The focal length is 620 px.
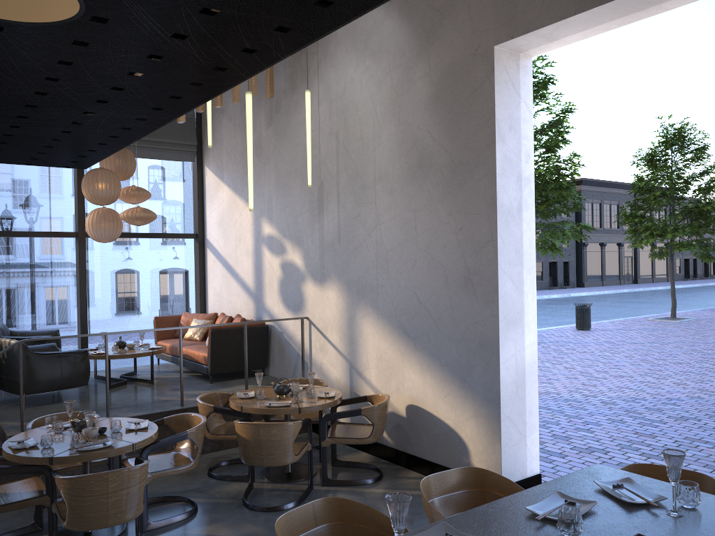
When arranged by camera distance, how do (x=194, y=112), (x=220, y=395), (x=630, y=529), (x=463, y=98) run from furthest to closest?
(x=194, y=112) > (x=220, y=395) > (x=463, y=98) > (x=630, y=529)

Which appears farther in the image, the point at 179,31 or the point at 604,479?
the point at 604,479

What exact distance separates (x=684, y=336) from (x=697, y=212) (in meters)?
5.81

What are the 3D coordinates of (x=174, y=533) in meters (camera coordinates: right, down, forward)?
(-1.40, 2.03, 4.73)

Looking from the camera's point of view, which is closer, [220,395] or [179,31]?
[179,31]

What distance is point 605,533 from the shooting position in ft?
6.91

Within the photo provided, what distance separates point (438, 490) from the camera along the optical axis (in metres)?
2.89

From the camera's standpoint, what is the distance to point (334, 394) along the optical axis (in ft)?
19.7

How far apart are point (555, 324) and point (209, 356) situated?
15665 mm

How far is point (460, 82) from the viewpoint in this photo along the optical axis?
17.9ft

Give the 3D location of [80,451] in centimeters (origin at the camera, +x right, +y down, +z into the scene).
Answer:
(-195, 129, 436)

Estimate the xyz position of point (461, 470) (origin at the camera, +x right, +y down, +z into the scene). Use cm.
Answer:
(50, 97, 297)

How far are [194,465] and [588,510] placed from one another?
142 inches

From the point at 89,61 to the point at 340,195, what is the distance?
6.21 m

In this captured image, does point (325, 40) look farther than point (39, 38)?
Yes

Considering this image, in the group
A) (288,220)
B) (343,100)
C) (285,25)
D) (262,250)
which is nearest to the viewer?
(285,25)

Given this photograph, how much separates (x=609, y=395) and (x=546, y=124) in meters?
8.52

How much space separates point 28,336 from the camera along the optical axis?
332 inches

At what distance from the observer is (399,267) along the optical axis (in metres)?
6.18

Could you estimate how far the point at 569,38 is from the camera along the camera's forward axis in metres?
5.00

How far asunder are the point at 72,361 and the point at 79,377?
210mm

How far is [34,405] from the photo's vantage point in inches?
270

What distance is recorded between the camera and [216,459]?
6.52m
